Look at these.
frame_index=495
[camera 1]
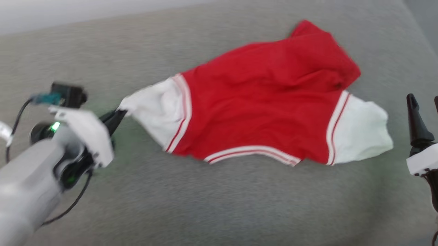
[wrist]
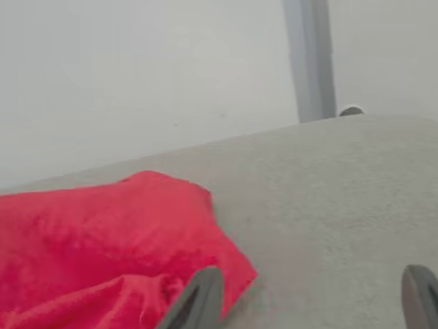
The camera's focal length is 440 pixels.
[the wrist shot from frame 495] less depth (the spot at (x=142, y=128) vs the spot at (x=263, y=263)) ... the spot at (x=263, y=263)
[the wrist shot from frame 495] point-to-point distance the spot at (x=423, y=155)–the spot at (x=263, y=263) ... 18 cm
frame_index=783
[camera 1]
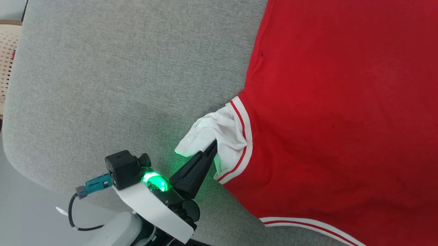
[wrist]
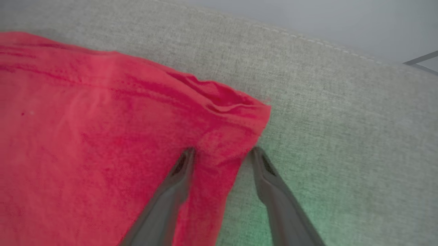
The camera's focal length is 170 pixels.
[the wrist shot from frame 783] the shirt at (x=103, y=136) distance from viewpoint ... 11 cm
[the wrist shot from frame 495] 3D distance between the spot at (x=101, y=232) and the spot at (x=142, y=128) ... 33 cm
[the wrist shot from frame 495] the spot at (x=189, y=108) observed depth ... 59 cm
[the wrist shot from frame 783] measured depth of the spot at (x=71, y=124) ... 11 cm
